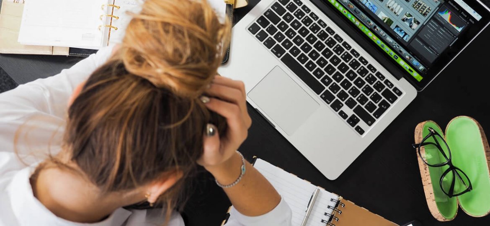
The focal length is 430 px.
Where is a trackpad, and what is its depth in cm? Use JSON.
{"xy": [283, 100], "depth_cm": 77.3}
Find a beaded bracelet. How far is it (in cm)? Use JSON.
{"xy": [239, 177], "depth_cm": 65.2}
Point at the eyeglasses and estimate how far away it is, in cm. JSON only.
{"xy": [441, 160], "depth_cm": 76.2}
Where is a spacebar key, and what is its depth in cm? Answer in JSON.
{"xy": [303, 74], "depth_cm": 77.8}
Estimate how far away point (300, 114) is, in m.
0.763
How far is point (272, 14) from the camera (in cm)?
78.6
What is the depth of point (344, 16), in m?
0.779
